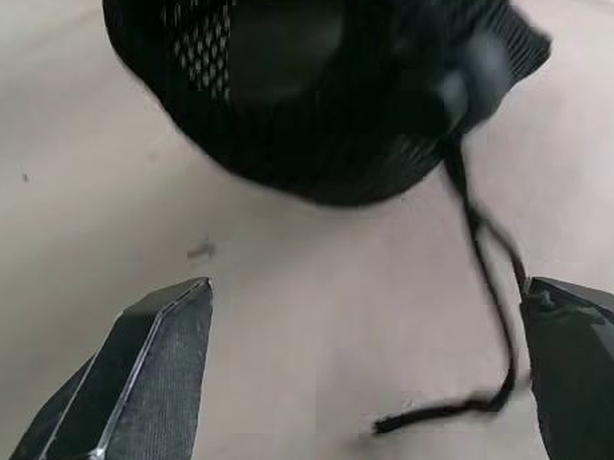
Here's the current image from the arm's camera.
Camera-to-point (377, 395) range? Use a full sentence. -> Point (377, 395) has a depth from the camera of 12.4 centimetres.
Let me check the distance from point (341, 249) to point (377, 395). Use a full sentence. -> Going straight from point (341, 249) to point (377, 395) covers 4.3 centimetres.
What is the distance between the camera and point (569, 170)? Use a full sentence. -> The depth at point (569, 170) is 16.1 centimetres.
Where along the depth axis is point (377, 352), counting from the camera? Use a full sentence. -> From where the picture was taken, point (377, 352) is about 13.1 centimetres away.
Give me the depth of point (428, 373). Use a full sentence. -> Judging by eye, point (428, 373) is 12.6 centimetres from the camera.
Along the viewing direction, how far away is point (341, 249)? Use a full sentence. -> The depth at point (341, 249) is 15.0 centimetres.
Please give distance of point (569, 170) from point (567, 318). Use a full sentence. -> The distance from point (569, 170) to point (567, 318) is 9.5 centimetres.
